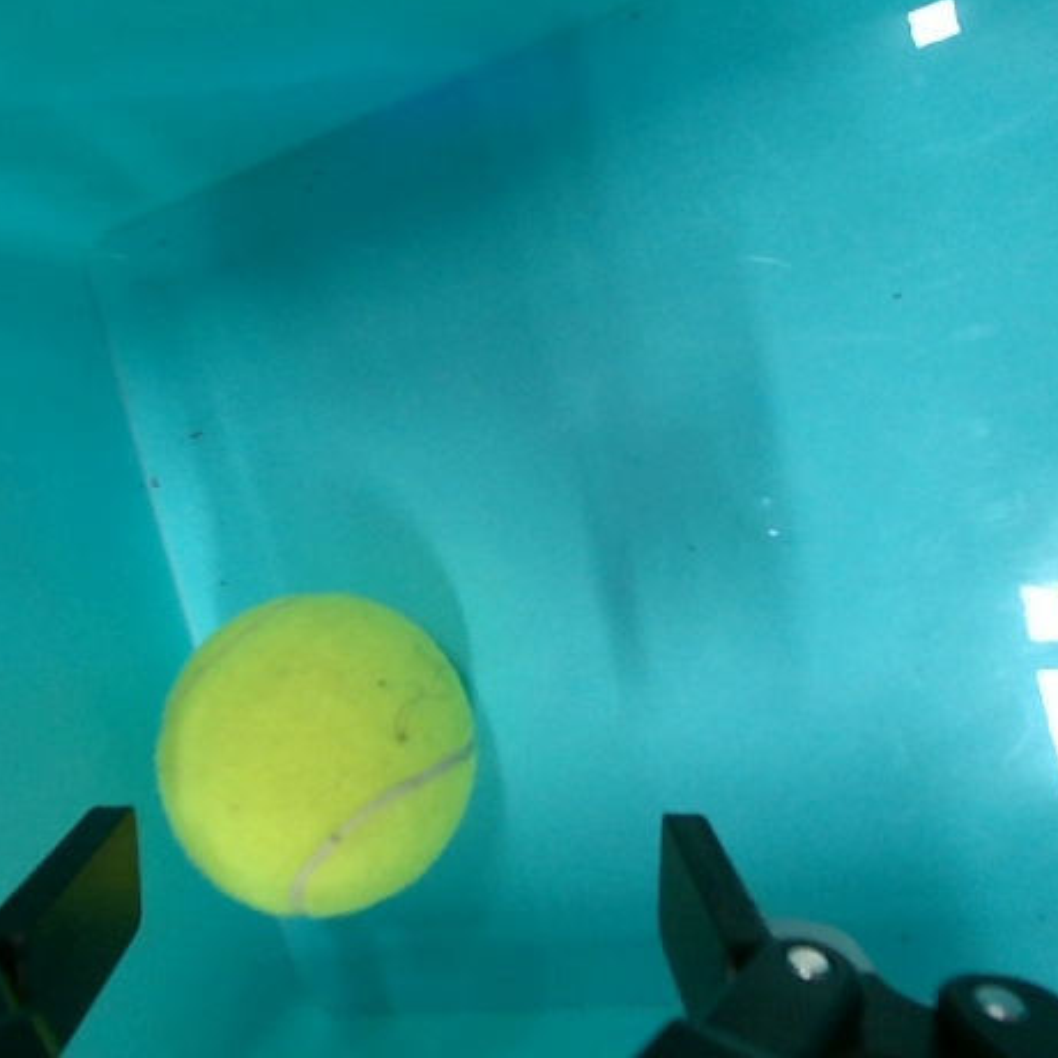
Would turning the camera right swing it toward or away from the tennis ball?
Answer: away from
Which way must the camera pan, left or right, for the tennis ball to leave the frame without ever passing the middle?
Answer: right
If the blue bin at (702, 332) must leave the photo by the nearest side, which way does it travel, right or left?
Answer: right
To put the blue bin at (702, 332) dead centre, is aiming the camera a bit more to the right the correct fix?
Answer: yes
